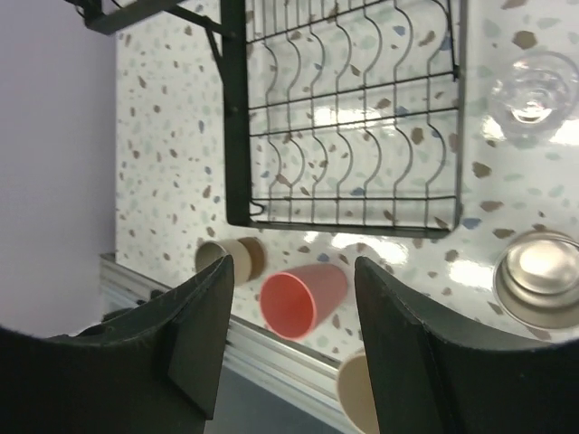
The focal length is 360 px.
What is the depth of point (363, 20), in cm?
42.0
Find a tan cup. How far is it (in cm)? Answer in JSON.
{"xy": [353, 383], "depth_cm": 35.9}
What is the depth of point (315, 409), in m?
0.515
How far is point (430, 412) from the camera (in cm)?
6.8
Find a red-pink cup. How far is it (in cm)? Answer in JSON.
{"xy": [298, 297], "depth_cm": 45.2}
